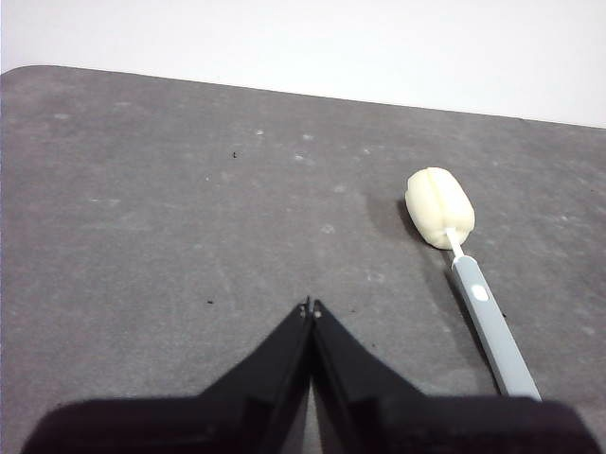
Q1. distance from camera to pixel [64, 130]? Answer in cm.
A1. roughly 47.6 cm

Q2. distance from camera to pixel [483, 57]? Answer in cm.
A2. roughly 69.6 cm

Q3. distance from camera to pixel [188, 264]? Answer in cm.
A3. roughly 32.0 cm

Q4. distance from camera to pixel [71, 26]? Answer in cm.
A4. roughly 62.2 cm

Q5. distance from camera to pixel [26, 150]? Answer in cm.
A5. roughly 42.7 cm

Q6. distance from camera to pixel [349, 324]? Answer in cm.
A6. roughly 29.2 cm

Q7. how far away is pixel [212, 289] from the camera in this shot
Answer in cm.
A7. roughly 30.1 cm

